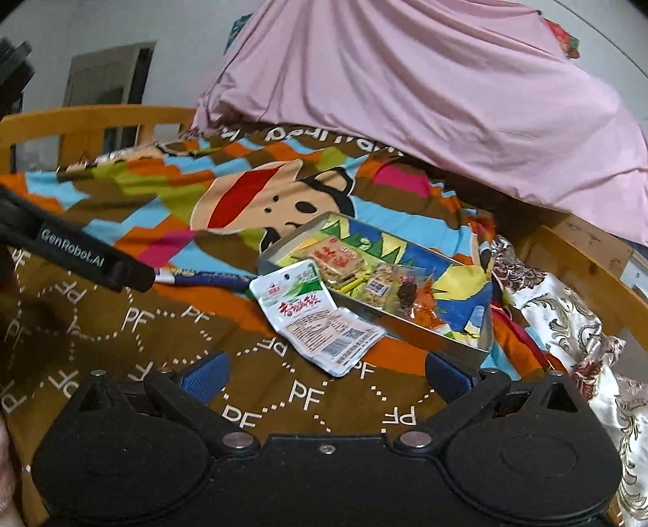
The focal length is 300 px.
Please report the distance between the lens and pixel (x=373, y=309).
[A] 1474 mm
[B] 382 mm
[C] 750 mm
B
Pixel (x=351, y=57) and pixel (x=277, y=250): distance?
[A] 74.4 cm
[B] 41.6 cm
A
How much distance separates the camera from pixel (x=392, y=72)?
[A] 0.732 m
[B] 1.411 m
A
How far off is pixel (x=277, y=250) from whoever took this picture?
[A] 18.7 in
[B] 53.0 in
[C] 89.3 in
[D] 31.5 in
A
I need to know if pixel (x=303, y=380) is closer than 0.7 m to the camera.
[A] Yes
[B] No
A
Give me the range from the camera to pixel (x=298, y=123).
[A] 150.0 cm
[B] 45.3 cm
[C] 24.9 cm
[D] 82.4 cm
D
